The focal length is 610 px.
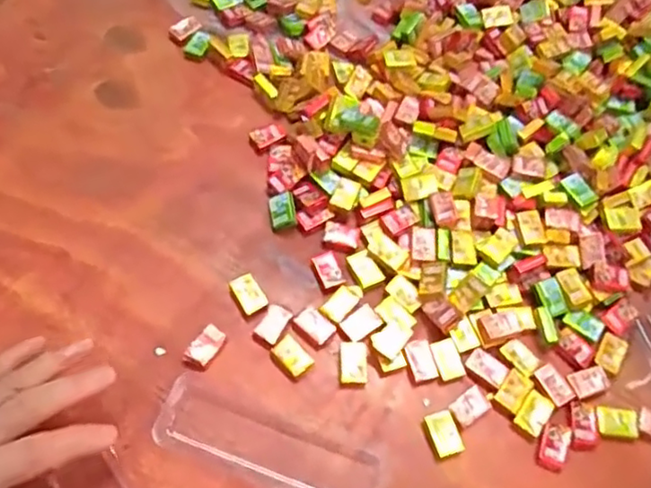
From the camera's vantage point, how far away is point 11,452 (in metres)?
0.301

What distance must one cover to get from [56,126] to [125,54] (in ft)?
0.297

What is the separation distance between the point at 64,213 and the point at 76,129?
0.074 metres

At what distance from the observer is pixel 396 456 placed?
1.206 ft

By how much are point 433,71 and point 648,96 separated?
17.9 centimetres

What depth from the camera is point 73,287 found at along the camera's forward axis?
400 mm

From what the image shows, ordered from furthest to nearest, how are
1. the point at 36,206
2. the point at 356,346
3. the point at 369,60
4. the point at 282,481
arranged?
the point at 369,60 > the point at 36,206 > the point at 356,346 > the point at 282,481

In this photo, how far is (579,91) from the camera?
499 millimetres

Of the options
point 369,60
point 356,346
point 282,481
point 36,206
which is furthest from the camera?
point 369,60

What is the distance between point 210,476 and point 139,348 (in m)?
0.092

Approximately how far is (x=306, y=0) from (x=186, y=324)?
304mm

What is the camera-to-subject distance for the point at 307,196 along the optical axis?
437mm

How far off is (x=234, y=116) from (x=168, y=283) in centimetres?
14.9

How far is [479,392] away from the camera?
387mm

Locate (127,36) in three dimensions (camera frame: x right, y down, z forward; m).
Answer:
(-0.167, -0.176, 0.514)

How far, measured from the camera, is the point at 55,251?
1.362 feet

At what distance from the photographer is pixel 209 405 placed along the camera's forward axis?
1.221ft

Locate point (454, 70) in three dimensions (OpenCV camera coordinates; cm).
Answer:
(10.9, -14.7, 51.6)

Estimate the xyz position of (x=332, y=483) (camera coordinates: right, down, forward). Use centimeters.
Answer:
(0.4, 14.0, 35.8)

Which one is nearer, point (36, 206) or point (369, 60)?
point (36, 206)

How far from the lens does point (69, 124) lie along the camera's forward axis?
0.463 m

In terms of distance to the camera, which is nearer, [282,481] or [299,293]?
[282,481]
